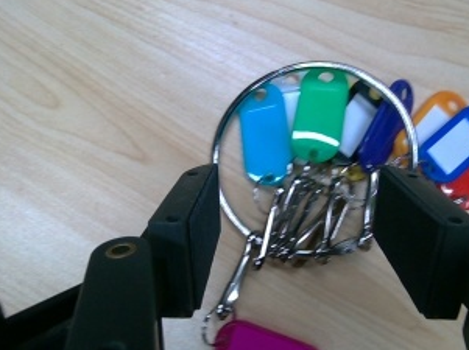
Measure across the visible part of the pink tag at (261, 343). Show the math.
Physical size ≈ 3.6 cm
Edge pixels: (215, 343), (303, 343)
Size in the image = 303 - 215 = 88 px
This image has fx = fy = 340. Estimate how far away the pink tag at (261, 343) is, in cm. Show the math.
Depth = focal length × physical size / size in the image = 340 × 3.6 / 88 = 13.9 cm
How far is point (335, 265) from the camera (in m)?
0.150
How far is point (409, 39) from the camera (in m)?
0.171
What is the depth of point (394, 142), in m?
0.149
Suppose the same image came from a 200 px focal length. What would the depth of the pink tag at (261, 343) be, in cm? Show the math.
Depth = focal length × physical size / size in the image = 200 × 3.6 / 88 = 8.2 cm
